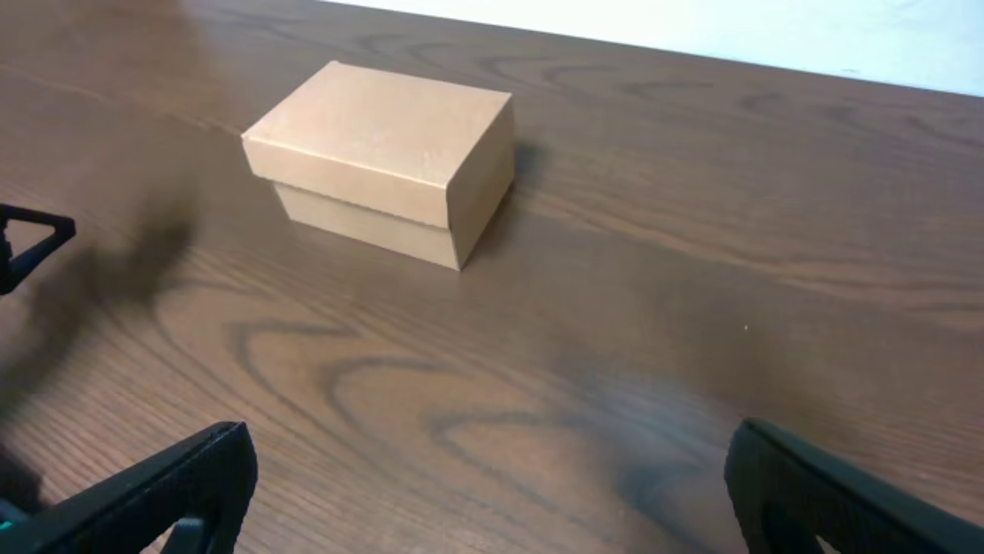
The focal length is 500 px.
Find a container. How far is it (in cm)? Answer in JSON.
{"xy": [385, 146], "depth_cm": 40.0}
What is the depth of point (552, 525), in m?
0.32
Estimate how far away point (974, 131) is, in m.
0.52
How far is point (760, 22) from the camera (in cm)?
59.8
